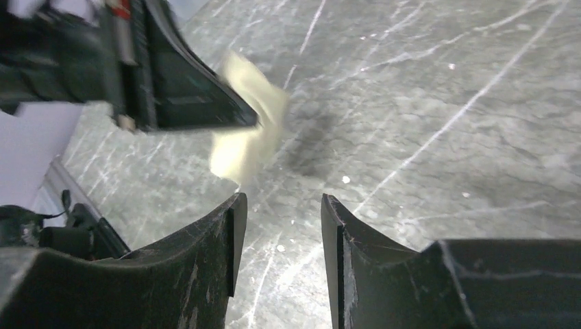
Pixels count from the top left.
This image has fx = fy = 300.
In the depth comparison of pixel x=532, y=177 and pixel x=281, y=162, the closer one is pixel x=532, y=177.
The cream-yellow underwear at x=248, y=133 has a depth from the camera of 24.9 centimeters.
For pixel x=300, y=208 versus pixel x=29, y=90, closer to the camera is pixel x=29, y=90.
